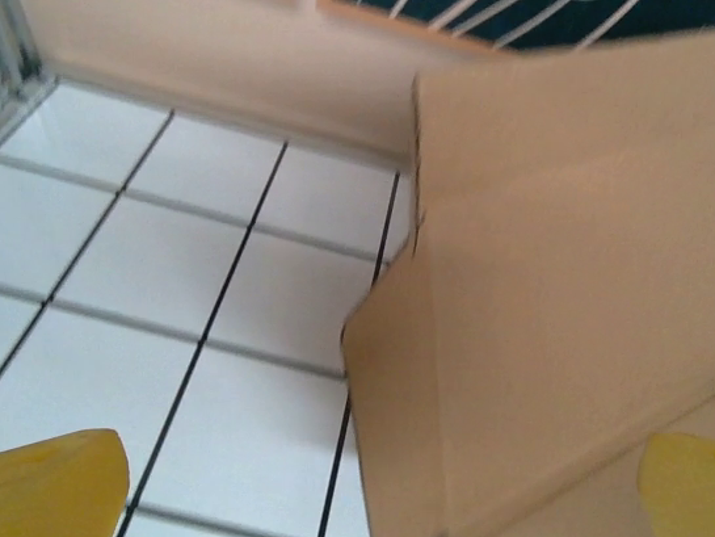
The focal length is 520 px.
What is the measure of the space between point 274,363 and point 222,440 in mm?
56

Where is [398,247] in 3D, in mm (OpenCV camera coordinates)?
(32, -16, 405)

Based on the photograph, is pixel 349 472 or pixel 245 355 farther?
pixel 245 355

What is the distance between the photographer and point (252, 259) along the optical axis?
375 mm

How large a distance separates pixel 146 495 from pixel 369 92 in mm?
338

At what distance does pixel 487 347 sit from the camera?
0.221 m

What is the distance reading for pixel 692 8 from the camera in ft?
1.111

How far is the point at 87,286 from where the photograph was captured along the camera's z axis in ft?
1.118

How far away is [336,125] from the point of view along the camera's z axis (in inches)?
18.52

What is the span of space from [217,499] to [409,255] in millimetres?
186

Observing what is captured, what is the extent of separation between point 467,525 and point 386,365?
0.140 metres

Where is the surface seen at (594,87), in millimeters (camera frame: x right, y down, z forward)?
(92, -70, 197)

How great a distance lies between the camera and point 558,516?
30.6 centimetres

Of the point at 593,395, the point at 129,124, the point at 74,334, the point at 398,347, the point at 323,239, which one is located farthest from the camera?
the point at 129,124

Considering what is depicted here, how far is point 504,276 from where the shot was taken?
21.4 cm

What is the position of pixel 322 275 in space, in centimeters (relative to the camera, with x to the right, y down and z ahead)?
(-2.5, 0.5, 37.8)

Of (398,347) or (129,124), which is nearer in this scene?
(398,347)

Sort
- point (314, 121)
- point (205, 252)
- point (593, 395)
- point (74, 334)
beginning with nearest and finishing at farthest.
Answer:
point (593, 395), point (74, 334), point (205, 252), point (314, 121)

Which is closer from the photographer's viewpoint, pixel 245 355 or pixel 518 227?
pixel 518 227

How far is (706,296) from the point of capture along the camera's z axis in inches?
11.23

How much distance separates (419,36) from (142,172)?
9.34 inches

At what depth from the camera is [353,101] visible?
0.451m

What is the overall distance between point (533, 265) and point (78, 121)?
1.252 feet
